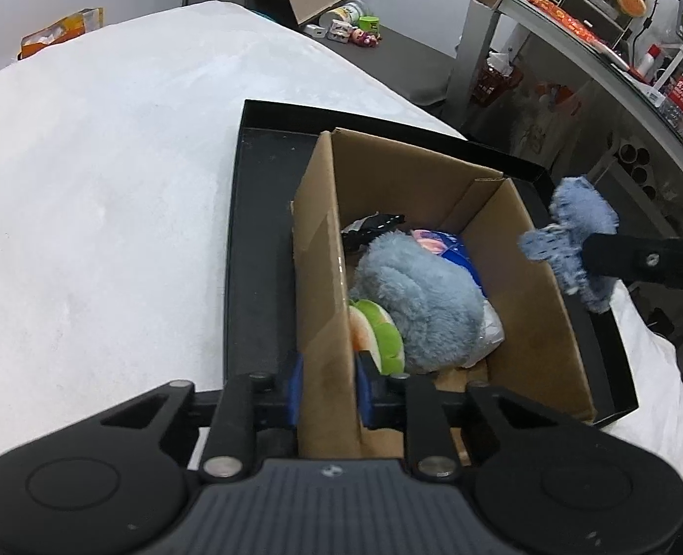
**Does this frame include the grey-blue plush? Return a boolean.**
true

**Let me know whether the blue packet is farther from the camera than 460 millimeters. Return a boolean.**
false

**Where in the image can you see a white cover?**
(x=89, y=190)

